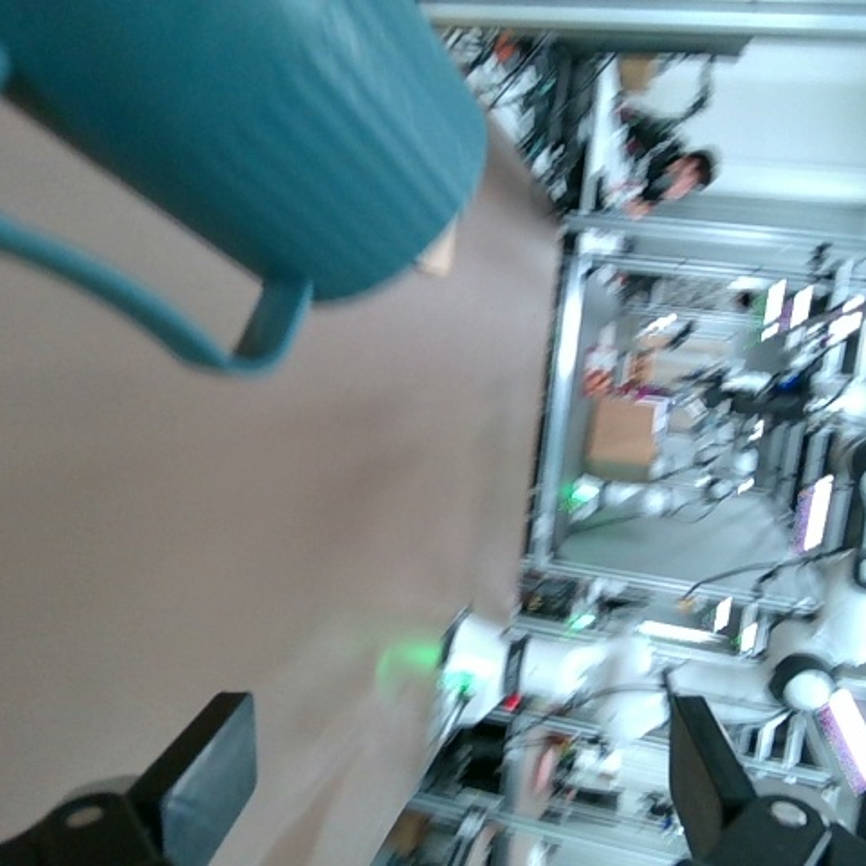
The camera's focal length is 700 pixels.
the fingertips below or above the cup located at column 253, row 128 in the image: Below
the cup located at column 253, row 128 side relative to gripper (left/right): Left
